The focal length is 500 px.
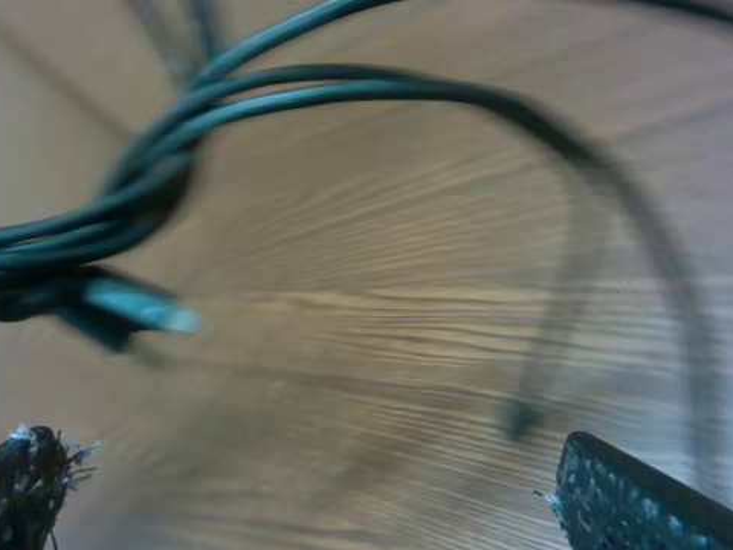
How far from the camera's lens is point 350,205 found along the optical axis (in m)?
0.470

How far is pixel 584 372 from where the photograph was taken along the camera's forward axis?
0.277 meters

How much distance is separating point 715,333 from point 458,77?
32.3cm

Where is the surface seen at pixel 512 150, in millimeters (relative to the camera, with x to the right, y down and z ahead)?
(111, -96, 391)

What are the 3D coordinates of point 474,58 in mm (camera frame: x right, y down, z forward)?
(101, -206, 482)

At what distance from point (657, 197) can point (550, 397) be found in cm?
13.5

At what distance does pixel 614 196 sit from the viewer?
323mm

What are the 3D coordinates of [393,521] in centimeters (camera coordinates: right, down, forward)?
(1.5, 14.4, 29.1)

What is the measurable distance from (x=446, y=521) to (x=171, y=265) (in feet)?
1.569

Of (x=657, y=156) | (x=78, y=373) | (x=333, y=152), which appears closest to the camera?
(x=657, y=156)

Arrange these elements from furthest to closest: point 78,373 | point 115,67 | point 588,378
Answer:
point 115,67, point 78,373, point 588,378

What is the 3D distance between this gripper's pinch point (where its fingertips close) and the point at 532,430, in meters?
0.212

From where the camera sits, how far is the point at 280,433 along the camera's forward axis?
0.373 metres

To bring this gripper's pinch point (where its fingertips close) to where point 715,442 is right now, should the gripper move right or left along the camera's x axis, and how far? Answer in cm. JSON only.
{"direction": "right", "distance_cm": 16.2}

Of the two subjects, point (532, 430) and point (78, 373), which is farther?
point (78, 373)

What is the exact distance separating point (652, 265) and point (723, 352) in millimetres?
58

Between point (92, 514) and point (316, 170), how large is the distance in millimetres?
411

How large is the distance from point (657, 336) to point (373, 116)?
0.357m

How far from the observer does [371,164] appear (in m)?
0.486

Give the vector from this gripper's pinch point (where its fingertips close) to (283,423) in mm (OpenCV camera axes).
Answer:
(-55, 80, 282)

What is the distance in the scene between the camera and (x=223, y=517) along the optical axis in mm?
361

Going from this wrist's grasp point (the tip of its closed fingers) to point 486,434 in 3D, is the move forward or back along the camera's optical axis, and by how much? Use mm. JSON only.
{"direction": "forward", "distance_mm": 194}

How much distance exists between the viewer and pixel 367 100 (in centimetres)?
55.5

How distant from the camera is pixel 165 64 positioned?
795mm

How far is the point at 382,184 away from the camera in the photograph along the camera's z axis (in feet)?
1.507

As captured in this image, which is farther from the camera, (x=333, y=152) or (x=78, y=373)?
(x=78, y=373)
